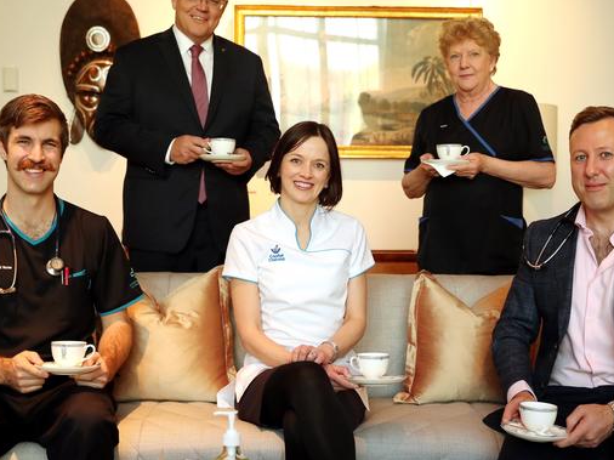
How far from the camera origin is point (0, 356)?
2578mm

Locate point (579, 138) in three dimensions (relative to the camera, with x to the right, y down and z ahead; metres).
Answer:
(0.76, -0.25, 2.55)

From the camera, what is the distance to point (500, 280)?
3.13 meters

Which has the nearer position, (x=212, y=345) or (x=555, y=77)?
(x=212, y=345)

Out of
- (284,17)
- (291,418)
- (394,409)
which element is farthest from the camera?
(284,17)

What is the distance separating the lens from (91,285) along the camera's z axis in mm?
2743

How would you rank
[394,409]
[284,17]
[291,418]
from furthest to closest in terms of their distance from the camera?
[284,17], [394,409], [291,418]

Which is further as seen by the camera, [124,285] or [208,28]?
[208,28]

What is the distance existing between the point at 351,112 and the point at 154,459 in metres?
2.62

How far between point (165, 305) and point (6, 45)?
2.32 meters

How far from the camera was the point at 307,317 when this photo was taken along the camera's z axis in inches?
109

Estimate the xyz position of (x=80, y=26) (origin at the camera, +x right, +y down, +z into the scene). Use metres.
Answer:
(-1.14, -1.03, 4.67)

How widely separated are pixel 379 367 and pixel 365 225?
2.29 meters

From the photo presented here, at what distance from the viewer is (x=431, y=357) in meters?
2.96

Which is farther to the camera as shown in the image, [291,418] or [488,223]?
[488,223]

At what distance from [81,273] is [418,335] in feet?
3.56

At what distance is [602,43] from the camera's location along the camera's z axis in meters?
4.79

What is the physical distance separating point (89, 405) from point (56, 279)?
41 centimetres

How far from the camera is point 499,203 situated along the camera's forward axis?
326 centimetres

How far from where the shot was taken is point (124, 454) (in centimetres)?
251

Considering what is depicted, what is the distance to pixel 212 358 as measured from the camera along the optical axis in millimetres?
2966

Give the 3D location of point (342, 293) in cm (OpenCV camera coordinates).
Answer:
(11, 19, 283)

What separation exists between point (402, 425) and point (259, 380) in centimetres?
43
